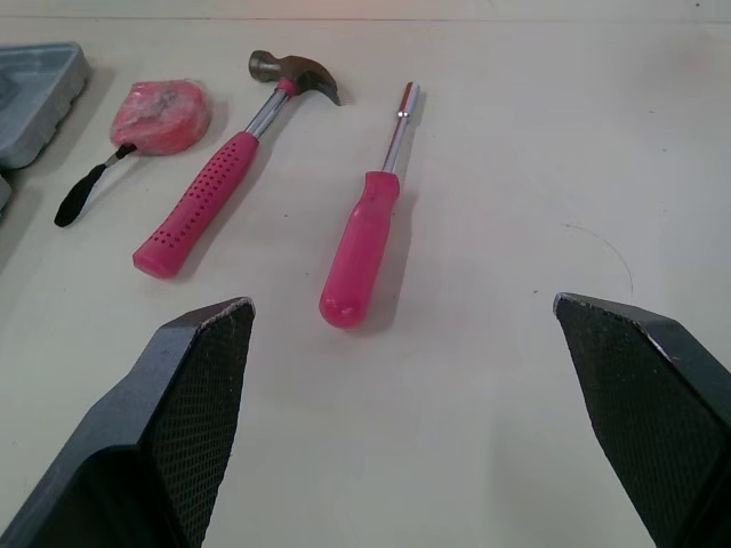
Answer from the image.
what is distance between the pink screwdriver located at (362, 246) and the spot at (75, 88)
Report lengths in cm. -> 26.7
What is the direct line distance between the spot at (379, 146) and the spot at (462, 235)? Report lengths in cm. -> 7.7
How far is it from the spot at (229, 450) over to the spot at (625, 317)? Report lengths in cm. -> 7.5
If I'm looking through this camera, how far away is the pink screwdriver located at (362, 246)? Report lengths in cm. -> 20.6
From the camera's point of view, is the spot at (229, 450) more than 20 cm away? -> No.
